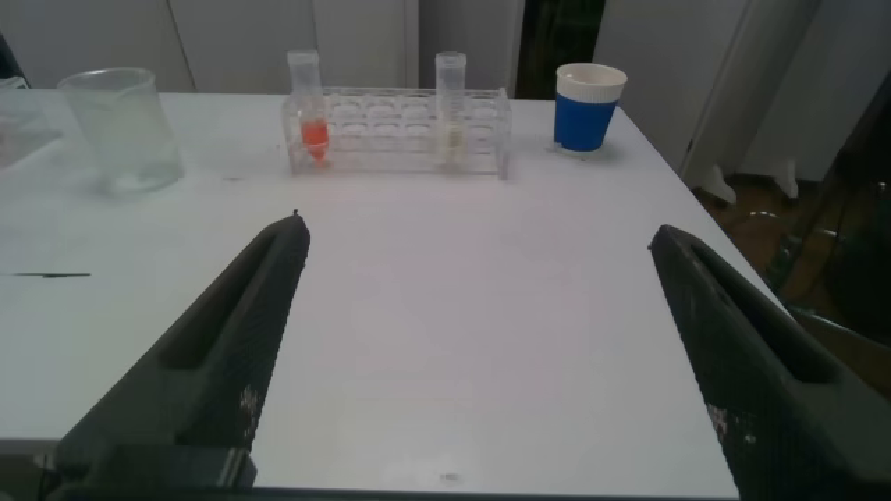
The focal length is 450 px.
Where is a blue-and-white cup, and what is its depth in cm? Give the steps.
Pixel: (589, 82)
Edges: (588, 151), (592, 63)
Span in the image = sqrt((592 - 588)^2 + (151 - 63)^2) = 88 px
True span ≈ 10.2 cm
Depth = focal length * true span / span in the image = 450 * 10.2 / 88 = 52.2 cm
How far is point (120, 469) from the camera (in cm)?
6.0
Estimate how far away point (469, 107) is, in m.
0.499
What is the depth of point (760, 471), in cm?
7.7
